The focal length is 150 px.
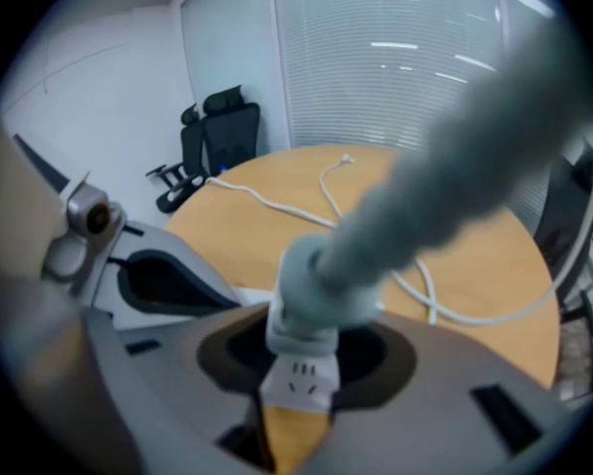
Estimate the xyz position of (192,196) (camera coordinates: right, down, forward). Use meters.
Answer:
(-0.303, -0.114, 0.375)

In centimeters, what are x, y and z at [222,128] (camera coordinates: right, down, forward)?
(-55.0, -77.3, 85.7)

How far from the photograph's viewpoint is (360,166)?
395mm

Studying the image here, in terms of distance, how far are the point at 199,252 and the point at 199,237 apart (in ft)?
0.12

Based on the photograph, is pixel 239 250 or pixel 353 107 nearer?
pixel 239 250

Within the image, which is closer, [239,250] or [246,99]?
[239,250]

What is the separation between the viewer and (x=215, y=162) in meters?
1.00

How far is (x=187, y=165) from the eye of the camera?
1252mm

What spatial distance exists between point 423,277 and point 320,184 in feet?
0.88

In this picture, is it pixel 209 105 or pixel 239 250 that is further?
pixel 209 105

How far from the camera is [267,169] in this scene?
0.44 m

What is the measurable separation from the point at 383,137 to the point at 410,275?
0.72 m

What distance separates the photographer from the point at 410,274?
0.483 feet

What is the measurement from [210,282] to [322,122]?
35.09 inches

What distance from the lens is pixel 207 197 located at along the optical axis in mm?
351

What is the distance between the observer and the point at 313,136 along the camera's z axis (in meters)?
0.75

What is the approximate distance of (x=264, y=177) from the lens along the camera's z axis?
1.271ft

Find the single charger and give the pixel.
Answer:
(304, 321)
